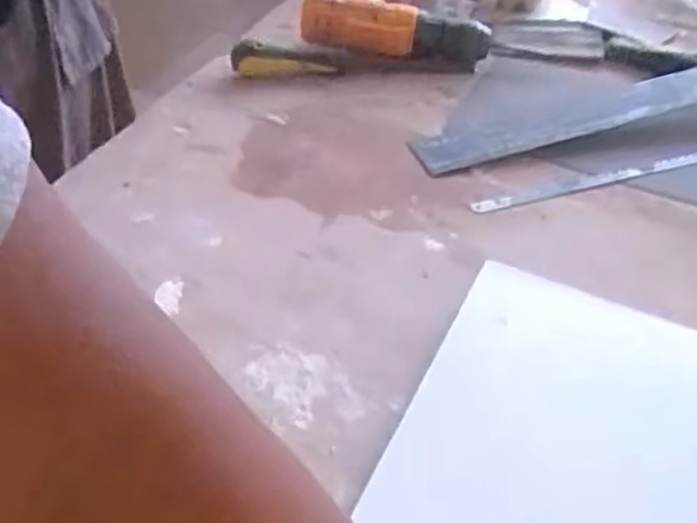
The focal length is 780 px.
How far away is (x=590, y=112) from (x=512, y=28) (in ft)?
0.620

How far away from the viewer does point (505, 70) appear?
80.9cm

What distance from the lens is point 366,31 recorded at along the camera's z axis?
780 millimetres

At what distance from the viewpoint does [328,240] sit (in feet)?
1.867

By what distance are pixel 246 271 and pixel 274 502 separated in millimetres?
370

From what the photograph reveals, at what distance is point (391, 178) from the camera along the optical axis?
644mm

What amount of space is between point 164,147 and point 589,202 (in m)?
0.357

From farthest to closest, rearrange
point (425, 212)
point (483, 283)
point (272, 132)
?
1. point (272, 132)
2. point (425, 212)
3. point (483, 283)

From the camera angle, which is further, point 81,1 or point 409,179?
point 81,1

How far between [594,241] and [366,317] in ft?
0.686

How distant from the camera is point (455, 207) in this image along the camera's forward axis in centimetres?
62.6

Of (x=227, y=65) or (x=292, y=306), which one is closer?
(x=292, y=306)

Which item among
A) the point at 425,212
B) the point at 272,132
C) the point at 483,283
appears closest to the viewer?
the point at 483,283

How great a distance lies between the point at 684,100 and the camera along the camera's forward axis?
72.3cm

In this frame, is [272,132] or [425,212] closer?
[425,212]

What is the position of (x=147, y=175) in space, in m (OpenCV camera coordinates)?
(-0.161, -0.069, 0.627)

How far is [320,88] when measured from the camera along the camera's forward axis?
0.758 meters

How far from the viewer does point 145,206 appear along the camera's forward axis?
597mm

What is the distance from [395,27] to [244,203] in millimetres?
290

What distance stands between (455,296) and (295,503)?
36.6 centimetres

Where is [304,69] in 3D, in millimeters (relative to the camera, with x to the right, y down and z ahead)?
(-43, -187, 761)

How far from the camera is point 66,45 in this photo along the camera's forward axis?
71.6 centimetres

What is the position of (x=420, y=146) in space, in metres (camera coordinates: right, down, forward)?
(0.063, -0.100, 0.682)
